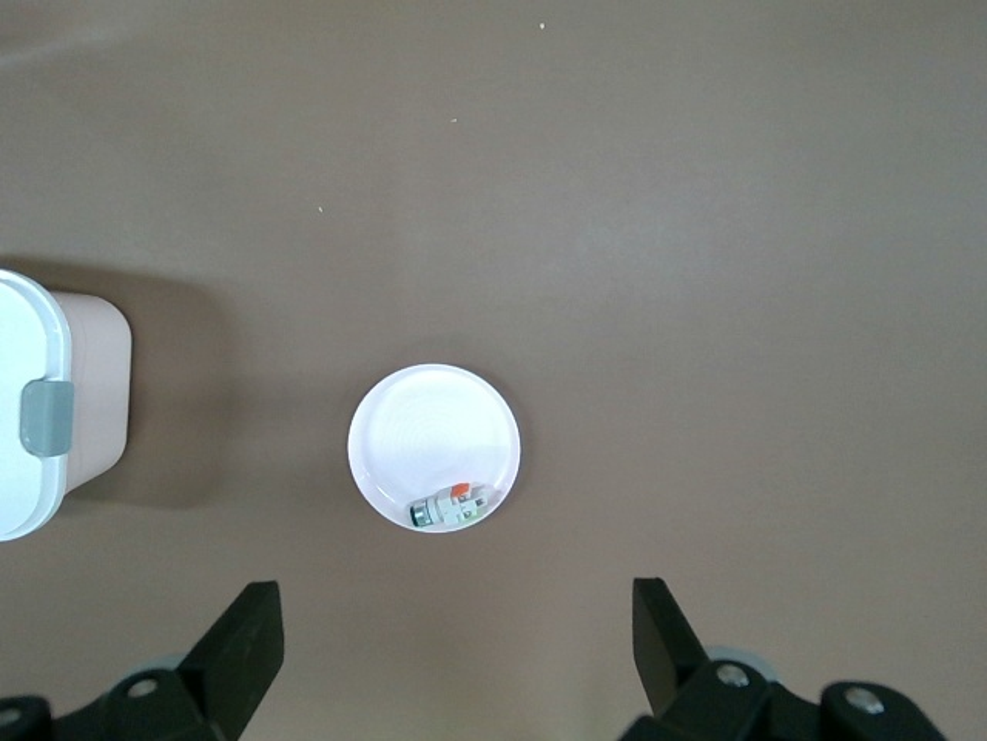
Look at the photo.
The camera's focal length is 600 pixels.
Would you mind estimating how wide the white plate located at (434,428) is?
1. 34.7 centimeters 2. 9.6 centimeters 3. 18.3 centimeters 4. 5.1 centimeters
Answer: 3
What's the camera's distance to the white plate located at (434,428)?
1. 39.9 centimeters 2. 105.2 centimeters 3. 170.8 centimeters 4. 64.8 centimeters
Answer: 4
